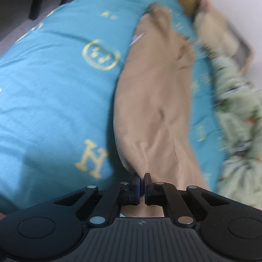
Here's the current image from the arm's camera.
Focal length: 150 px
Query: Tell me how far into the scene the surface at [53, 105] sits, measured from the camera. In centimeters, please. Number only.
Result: 21.7
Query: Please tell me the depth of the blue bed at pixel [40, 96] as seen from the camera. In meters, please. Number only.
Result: 0.206
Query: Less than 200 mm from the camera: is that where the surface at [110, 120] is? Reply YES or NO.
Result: NO
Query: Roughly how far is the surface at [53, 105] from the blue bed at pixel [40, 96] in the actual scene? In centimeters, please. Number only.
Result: 2.8
